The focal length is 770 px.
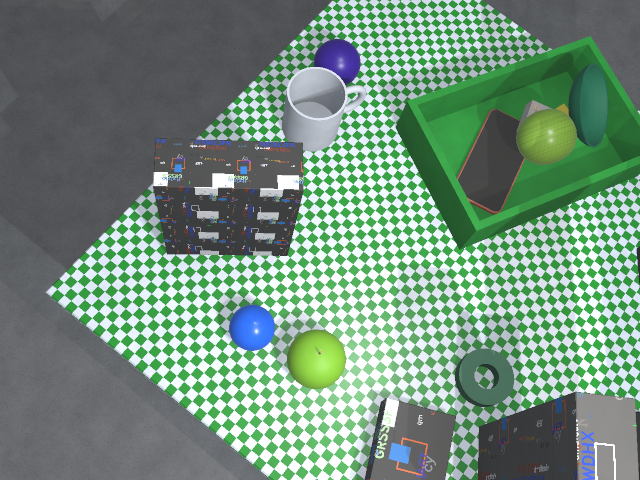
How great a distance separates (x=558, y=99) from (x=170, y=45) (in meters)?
1.04

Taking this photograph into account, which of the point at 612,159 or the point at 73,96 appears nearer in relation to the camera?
the point at 612,159

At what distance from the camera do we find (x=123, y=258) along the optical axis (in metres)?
0.99

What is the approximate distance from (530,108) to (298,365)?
18.91 inches

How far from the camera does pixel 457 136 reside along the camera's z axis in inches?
43.61

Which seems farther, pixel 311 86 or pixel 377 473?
pixel 311 86

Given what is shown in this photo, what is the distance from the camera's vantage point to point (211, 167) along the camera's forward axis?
0.81 meters

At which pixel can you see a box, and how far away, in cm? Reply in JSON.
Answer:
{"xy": [228, 195], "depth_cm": 82.3}

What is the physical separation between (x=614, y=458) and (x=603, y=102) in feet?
1.87

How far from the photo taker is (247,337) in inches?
36.43

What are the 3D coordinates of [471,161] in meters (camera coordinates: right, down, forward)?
(0.213, -0.111, 1.087)

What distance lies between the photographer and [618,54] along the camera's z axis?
2.00 metres

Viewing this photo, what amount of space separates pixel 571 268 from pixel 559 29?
3.765ft

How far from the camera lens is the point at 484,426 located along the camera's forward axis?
950 mm

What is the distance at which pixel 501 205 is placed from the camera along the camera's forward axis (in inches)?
42.10

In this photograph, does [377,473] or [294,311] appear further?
[294,311]

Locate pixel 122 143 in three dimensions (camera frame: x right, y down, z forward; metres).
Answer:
(-0.449, -0.219, 1.755)

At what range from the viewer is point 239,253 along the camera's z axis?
1.00 meters
